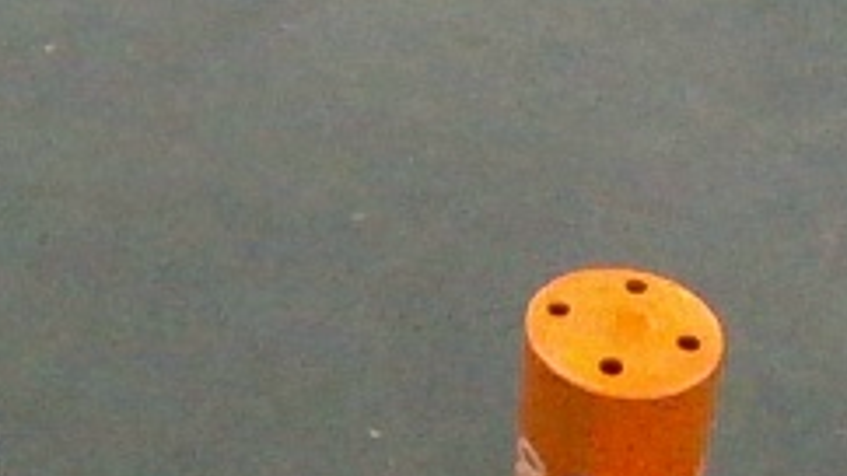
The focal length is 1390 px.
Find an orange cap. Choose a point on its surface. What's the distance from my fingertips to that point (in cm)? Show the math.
Where the fingertips would meet: at (518, 417), depth: about 10.1 cm
Orange cap: at (610, 442), depth: about 30.7 cm
Forward = object depth - fingertip depth = 30.7 - 10.1 = 20.6 cm
Right of the fingertips: about 3.9 cm
Down from the fingertips: about 5.2 cm
Straight-line distance = sqrt(forward^2 + right^2 + down^2) = sqrt(20.6^2 + 3.9^2 + 5.2^2) = 21.6 cm
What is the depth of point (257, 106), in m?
0.56
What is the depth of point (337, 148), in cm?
53.4
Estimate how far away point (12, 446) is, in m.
0.39
